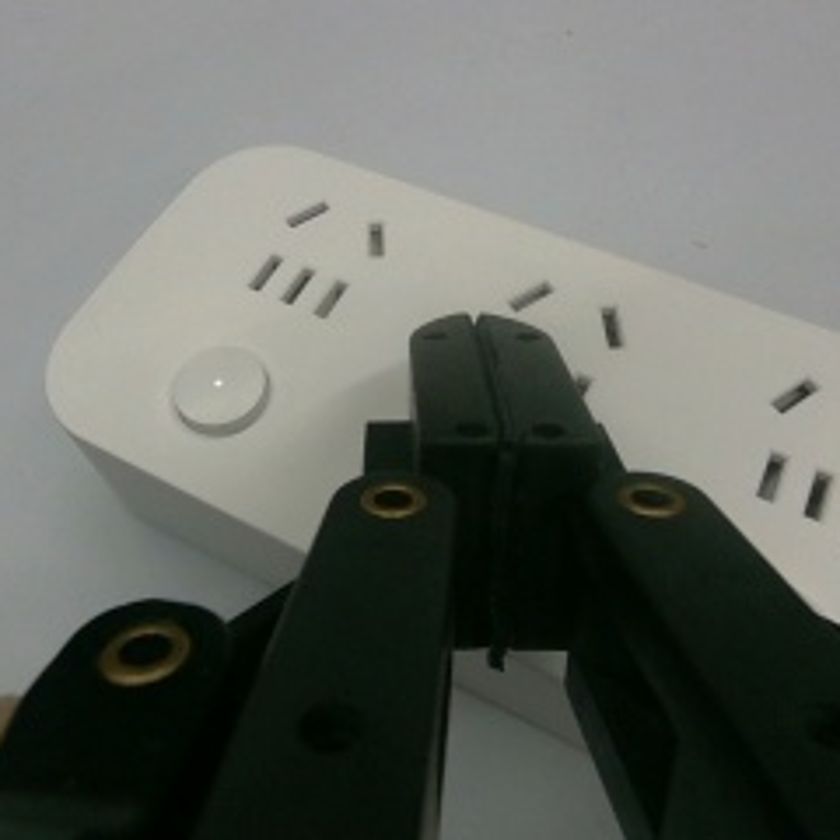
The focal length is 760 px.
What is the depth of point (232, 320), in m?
0.127
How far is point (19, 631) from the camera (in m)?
0.133
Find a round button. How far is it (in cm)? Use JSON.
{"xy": [218, 386], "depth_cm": 11.9}
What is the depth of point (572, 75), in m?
0.199
